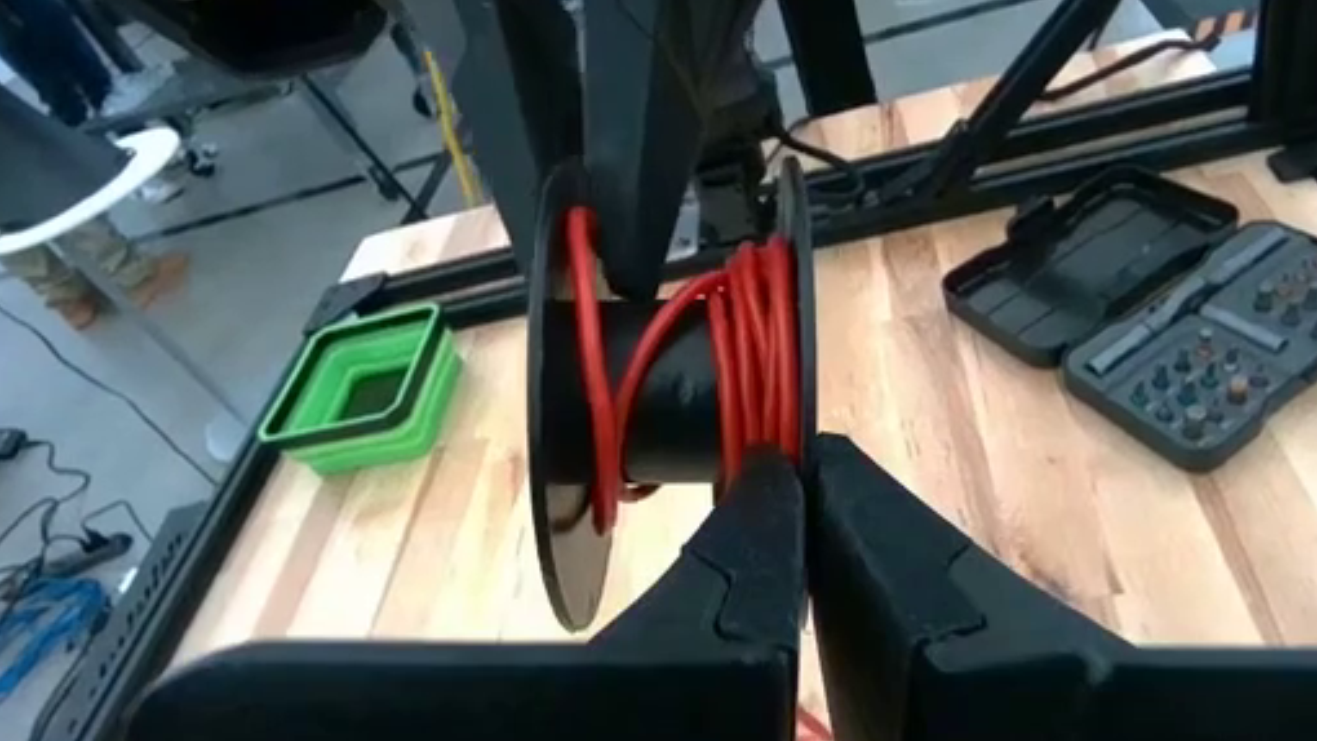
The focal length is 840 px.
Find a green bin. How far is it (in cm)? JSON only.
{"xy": [391, 352], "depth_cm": 62.6}
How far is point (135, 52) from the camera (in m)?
3.09
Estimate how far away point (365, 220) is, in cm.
257.7
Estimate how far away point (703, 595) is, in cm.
6.5
